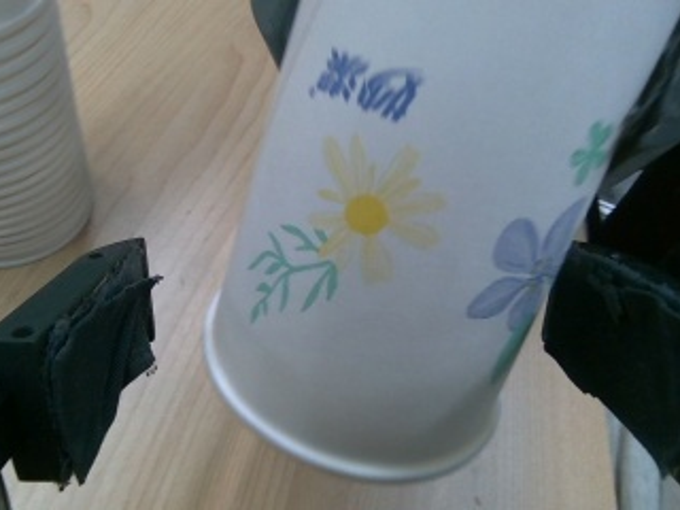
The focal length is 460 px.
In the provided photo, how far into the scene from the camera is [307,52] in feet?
0.222

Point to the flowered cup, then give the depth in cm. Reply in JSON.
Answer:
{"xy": [404, 243], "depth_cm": 6.8}

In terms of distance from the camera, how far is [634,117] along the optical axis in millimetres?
70

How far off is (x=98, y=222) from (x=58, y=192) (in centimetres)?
3.4

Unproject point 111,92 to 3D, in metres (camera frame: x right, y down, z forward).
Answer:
(-0.129, -0.092, 0.249)

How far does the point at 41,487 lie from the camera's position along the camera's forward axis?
0.143 meters

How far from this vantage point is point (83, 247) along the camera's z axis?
19.4 centimetres

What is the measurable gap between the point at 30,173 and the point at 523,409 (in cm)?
22.6

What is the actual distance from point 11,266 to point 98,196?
50 millimetres

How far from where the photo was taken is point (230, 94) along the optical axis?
27.7 cm

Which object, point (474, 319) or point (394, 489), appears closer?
point (474, 319)

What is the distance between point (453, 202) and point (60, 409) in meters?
0.064

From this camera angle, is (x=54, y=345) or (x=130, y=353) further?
(x=130, y=353)

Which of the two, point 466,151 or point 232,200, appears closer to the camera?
point 466,151

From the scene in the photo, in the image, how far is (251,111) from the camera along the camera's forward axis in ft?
0.900

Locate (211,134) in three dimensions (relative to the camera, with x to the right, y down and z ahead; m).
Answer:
(-0.072, -0.067, 0.254)

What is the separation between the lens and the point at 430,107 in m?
0.061

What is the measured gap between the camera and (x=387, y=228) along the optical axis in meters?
0.068
